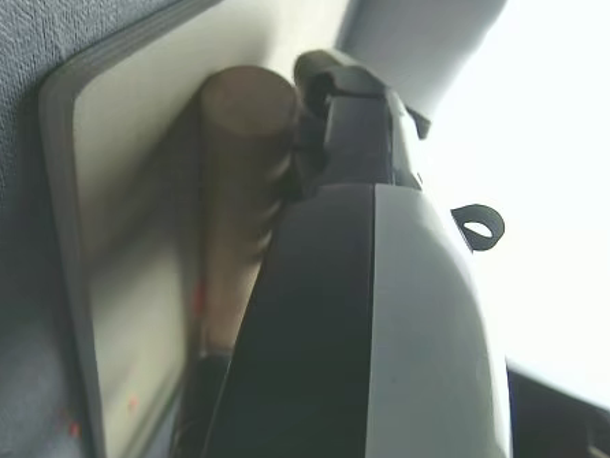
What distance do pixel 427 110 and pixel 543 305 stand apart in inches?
11.43

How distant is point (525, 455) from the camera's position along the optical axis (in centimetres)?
55.4

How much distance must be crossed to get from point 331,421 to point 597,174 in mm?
447

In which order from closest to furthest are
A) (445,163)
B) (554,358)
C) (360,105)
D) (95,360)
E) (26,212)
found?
(26,212), (360,105), (95,360), (445,163), (554,358)

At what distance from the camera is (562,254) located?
0.48 meters

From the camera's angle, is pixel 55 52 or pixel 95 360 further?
pixel 95 360

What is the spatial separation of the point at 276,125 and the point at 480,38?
0.32 metres

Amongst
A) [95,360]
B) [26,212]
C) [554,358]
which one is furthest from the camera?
[554,358]

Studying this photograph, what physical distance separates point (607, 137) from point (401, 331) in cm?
41.7

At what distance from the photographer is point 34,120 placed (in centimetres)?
7.3

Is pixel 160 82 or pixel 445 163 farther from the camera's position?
pixel 445 163

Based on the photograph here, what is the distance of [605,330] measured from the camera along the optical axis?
52.8cm

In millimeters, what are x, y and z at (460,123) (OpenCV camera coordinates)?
(142, -97, 408)

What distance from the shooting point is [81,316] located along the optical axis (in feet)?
0.37

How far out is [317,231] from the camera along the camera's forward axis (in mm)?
71

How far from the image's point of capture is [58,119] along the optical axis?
0.235 feet

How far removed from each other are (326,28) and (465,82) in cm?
19.2

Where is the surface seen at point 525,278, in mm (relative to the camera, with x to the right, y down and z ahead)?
(251, 56, 510)

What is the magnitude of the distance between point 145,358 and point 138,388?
0.89 inches

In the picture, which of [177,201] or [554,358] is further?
[554,358]

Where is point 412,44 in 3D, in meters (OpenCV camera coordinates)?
(0.090, -0.155, 0.371)

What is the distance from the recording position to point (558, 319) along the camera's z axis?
21.18 inches

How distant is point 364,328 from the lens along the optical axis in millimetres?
61
